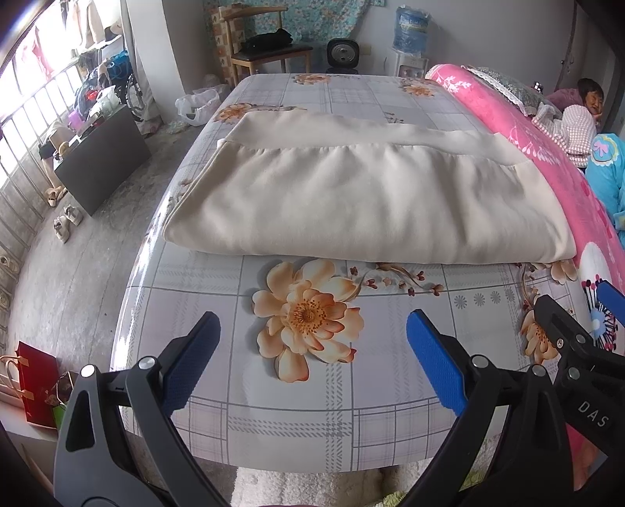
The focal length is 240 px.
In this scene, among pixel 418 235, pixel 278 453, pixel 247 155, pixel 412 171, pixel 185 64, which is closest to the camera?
pixel 278 453

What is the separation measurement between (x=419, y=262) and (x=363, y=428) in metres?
0.144

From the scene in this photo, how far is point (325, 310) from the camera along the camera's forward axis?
0.192m

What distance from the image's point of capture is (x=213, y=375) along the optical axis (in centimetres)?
16.1

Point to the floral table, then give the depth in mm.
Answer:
(313, 410), 149 mm

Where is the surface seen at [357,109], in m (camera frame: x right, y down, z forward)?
(0.079, -0.251, 0.377)

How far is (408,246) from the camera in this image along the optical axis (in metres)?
0.186

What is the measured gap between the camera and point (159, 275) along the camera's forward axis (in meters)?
0.206

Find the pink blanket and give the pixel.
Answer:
(547, 164)

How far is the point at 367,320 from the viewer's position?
186 mm

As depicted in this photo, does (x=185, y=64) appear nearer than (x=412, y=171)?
No

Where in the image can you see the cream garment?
[363,203]

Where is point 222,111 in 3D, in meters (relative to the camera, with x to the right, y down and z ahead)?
(-0.177, -0.268, 0.389)

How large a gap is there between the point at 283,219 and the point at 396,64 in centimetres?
176.9

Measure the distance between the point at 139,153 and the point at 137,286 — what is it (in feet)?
4.245

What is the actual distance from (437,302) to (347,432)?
13.3 cm

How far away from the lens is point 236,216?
20.7 cm

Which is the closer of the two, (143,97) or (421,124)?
(421,124)

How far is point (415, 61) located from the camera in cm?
117.8

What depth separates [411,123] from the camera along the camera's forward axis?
354 millimetres
